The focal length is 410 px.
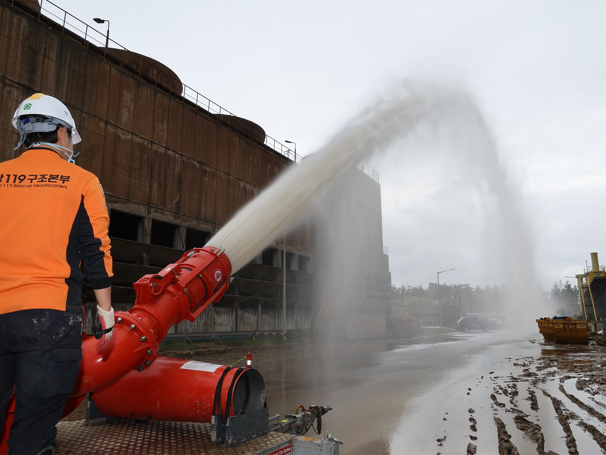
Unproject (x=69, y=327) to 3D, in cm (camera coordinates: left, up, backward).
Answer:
(120, -51, -209)

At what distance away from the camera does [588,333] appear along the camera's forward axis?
22.7 metres

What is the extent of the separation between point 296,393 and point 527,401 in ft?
15.3

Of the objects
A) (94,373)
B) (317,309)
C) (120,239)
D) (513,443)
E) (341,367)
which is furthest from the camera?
(317,309)

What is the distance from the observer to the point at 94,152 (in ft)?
56.6

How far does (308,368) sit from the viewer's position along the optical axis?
1352 cm

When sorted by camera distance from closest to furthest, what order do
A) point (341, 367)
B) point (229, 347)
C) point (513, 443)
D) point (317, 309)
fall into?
point (513, 443) < point (341, 367) < point (229, 347) < point (317, 309)

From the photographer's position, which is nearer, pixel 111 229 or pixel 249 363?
pixel 249 363

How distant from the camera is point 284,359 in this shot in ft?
53.6

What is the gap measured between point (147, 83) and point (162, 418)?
19648 mm

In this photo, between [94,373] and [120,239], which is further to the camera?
[120,239]

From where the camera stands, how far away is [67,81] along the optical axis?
55.2 ft

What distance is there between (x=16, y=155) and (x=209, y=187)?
380 inches

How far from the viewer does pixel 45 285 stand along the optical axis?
6.77 feet

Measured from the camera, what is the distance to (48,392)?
6.52ft

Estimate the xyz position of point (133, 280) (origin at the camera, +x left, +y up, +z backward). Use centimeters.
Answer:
(764, -238, -1826)

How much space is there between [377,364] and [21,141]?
14008 millimetres

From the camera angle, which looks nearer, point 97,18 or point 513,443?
point 513,443

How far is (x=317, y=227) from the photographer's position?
32796 mm

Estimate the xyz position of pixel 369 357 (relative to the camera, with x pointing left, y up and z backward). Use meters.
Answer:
(-2.79, -5.47, -17.25)

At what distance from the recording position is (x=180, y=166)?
21276mm

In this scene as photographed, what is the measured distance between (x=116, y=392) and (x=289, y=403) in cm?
436

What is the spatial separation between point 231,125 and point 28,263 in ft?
86.9
